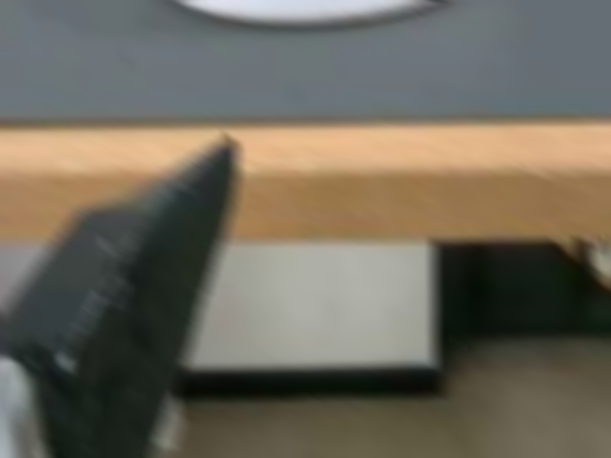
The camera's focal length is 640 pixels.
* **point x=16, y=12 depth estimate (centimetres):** 34.6
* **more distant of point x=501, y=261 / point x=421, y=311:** point x=501, y=261
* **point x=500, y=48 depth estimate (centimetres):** 27.2
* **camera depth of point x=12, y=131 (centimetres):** 26.4
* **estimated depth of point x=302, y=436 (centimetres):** 115.9
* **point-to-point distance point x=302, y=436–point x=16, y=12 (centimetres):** 89.8
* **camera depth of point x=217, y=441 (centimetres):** 117.9
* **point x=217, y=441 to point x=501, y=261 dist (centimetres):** 61.5
